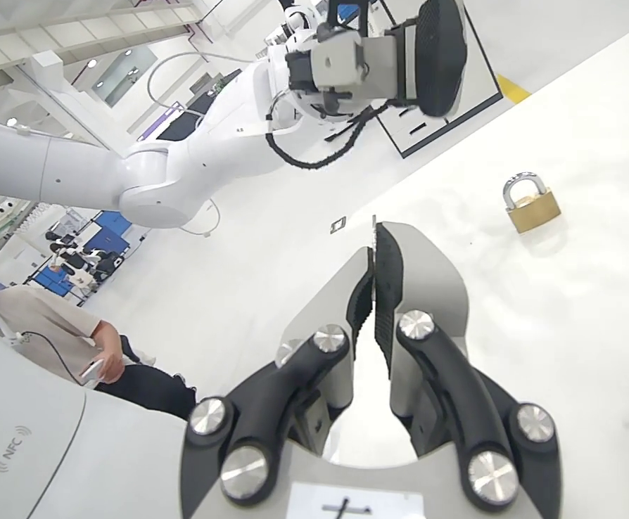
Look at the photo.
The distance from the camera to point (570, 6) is 84.8 in.
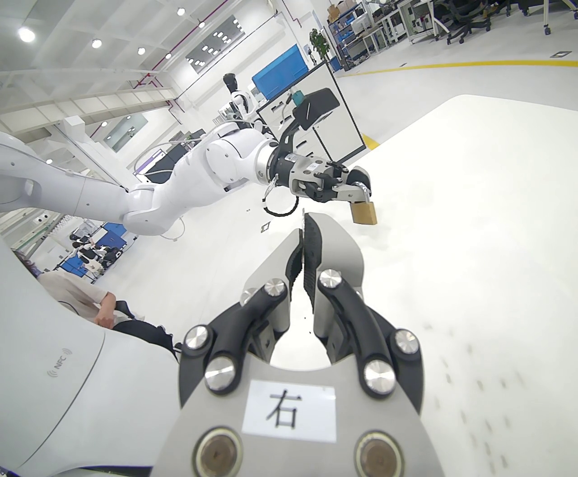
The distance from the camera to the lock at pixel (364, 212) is 13.7 in.
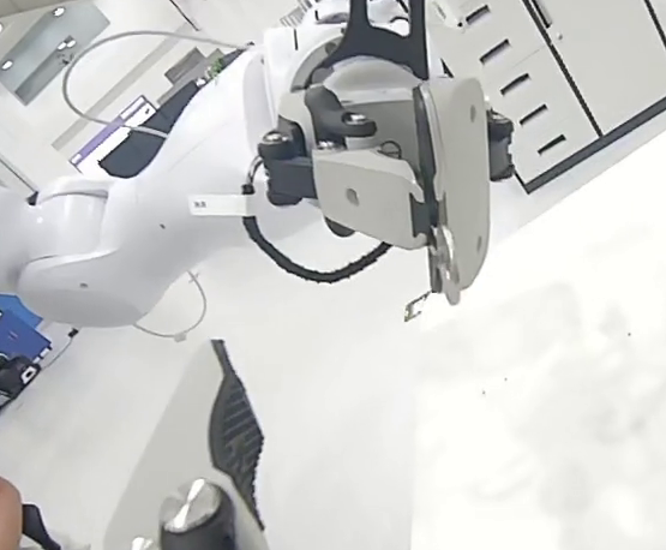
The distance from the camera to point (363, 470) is 68.6 in.
